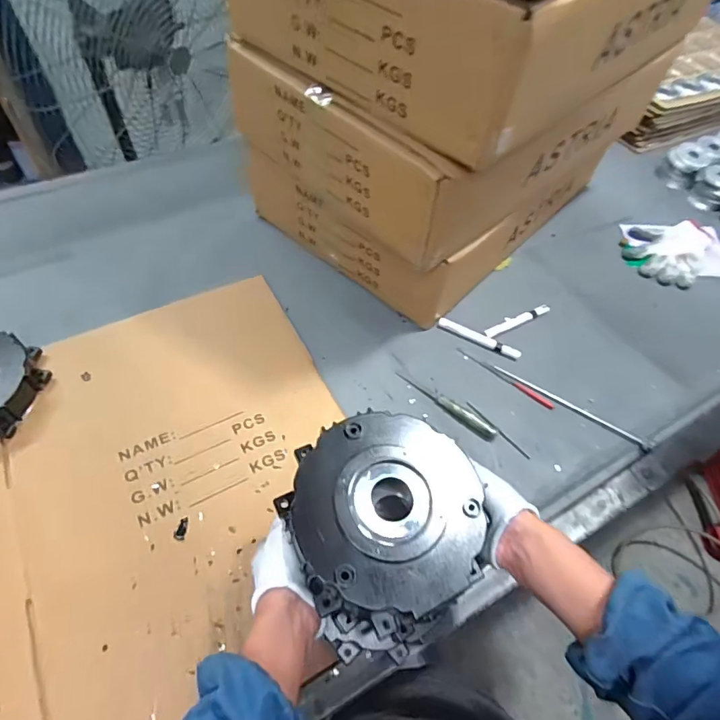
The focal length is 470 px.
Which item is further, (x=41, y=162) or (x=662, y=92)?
(x=41, y=162)

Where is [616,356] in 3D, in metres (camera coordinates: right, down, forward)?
(0.441, -0.005, 0.802)

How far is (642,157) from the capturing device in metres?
1.213

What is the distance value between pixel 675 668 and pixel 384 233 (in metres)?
0.556

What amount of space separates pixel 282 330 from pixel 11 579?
1.538 ft

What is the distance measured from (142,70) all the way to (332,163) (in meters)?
0.815

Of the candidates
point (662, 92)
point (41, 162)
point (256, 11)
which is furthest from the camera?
point (41, 162)

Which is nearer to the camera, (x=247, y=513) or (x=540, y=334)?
(x=247, y=513)

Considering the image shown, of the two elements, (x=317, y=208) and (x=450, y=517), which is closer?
(x=450, y=517)

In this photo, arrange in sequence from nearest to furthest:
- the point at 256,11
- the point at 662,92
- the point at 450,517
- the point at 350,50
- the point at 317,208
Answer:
the point at 450,517 < the point at 350,50 < the point at 256,11 < the point at 317,208 < the point at 662,92

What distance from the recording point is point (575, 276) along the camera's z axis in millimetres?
911

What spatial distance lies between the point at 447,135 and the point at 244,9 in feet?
1.163

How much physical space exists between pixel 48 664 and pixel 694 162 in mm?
1492

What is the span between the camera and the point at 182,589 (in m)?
0.543

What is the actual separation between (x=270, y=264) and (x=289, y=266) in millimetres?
51

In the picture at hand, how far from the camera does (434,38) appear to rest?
455mm

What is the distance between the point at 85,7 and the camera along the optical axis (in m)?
1.028

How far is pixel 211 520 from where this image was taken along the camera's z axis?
59.2 cm

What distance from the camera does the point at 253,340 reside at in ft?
2.458

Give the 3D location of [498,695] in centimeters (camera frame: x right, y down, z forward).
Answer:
(34.7, 84.1, 116.8)

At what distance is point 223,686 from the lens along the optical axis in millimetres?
321

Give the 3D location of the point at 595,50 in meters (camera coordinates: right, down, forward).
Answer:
(0.269, -0.354, 0.532)

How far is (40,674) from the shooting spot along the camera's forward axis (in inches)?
19.21
